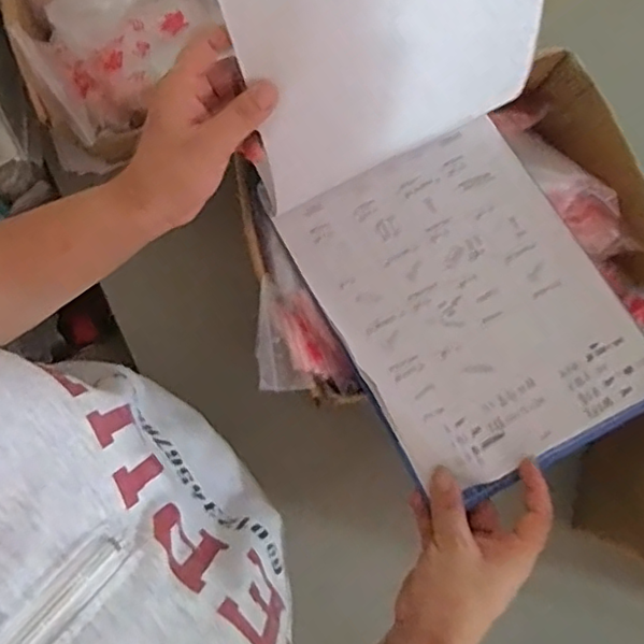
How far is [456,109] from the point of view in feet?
1.594

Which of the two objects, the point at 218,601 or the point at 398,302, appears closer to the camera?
the point at 218,601

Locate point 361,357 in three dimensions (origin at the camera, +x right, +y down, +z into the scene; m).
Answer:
(0.029, 0.025, 0.527)

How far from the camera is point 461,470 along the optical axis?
1.660ft

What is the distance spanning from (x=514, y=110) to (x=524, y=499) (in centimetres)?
36.6

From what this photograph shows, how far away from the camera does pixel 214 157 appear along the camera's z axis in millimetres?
382

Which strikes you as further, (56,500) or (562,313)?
(562,313)

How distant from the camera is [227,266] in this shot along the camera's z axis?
645 mm

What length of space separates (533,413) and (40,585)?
38.5 centimetres

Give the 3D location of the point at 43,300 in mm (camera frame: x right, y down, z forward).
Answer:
(-182, -14, 405)

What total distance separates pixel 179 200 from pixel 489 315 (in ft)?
0.905

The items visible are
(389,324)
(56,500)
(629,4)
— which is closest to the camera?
(56,500)

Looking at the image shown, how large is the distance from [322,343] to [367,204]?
123 millimetres

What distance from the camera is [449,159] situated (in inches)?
22.03

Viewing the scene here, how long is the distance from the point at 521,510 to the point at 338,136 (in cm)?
30.0

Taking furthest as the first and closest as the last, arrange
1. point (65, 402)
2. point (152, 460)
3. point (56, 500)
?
point (152, 460) → point (65, 402) → point (56, 500)

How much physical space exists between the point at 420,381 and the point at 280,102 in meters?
0.245

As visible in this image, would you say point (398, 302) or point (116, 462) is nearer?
point (116, 462)

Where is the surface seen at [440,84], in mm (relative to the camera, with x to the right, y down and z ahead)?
(82, -168, 449)

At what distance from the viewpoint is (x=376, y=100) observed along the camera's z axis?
43.8cm

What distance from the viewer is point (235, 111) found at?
381 mm

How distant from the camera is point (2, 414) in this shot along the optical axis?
0.920 ft

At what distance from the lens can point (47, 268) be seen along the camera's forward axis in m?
0.385
